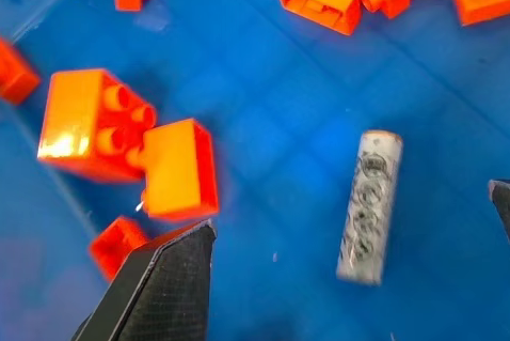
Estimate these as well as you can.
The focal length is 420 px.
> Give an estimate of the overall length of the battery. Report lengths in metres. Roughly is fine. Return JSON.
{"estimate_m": 0.05}
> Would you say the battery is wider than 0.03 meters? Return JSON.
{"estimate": false}
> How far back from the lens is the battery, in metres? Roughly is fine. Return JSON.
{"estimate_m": 0.13}
